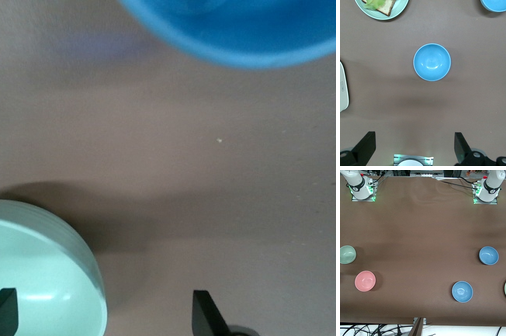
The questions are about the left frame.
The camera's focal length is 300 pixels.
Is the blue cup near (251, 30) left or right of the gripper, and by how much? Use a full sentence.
Measured sideways from the fingers, the position of the blue cup near (251, 30) is 5.7 centimetres right.
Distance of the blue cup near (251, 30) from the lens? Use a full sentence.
Looking through the camera, the blue cup near (251, 30) is about 11.1 centimetres away.
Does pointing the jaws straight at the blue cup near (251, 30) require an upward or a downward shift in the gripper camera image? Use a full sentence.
For the fingers to point right at the blue cup near (251, 30), the wrist-cam view says move up.
